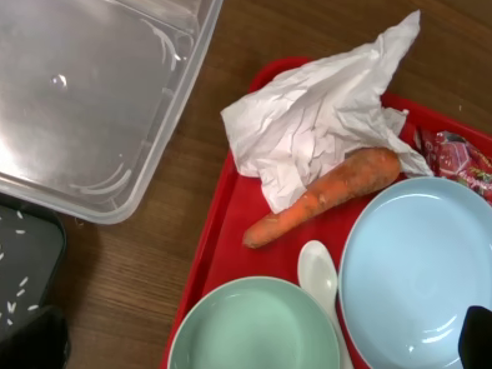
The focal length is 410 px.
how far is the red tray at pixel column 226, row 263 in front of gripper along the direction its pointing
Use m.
0.191m
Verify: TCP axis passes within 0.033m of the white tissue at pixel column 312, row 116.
nope
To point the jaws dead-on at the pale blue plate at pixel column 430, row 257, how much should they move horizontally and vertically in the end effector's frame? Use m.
right: 0.148m; down: 0.150m
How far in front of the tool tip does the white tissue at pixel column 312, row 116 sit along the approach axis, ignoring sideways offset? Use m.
0.251m
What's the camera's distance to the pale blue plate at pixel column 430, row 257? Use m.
0.369m
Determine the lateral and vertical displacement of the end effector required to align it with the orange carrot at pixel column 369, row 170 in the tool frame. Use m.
right: 0.081m; down: 0.062m
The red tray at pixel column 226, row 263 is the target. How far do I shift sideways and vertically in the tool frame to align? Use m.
left: 0.032m; down: 0.125m
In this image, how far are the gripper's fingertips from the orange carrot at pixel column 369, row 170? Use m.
0.250m
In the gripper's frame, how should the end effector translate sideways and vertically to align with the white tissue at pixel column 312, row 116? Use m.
right: 0.037m; down: 0.024m
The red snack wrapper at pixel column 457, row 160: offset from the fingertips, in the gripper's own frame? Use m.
right: 0.181m; down: 0.077m; forward: 0.286m
